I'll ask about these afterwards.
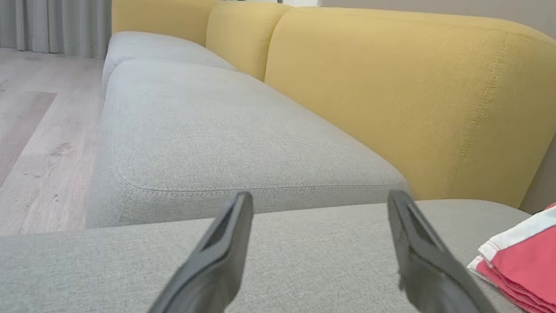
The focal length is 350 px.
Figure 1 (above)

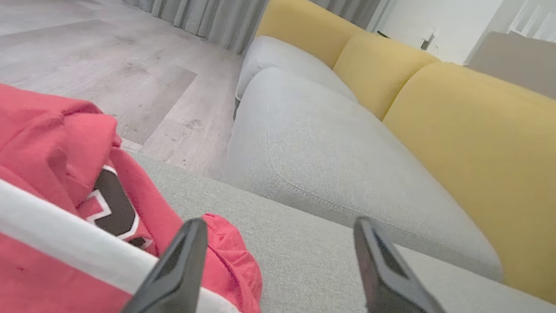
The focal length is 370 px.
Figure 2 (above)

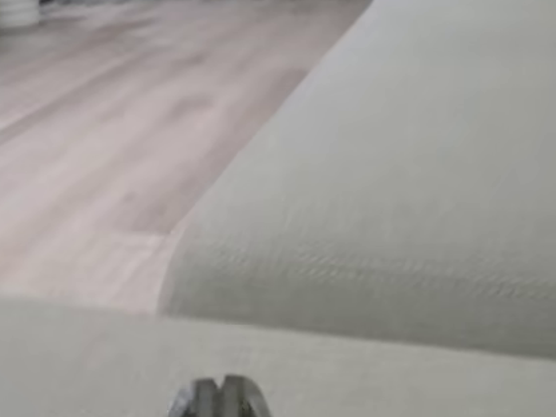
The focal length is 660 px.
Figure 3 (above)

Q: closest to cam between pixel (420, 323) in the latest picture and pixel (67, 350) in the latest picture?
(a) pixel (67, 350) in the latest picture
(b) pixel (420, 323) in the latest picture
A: (a)
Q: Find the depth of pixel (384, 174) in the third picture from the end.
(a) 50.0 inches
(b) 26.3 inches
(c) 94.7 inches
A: (b)
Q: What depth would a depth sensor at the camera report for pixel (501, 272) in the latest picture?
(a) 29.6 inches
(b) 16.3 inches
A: (b)
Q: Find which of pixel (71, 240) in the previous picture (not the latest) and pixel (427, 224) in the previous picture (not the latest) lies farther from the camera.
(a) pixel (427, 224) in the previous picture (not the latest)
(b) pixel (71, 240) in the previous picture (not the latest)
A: (a)
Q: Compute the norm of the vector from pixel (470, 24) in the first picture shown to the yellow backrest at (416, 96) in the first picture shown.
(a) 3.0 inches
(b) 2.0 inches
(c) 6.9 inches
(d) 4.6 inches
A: (c)
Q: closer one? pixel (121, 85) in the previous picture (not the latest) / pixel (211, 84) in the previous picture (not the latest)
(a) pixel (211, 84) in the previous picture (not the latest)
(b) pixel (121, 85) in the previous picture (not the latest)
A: (b)
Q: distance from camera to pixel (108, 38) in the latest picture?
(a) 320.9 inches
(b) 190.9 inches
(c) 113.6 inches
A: (c)
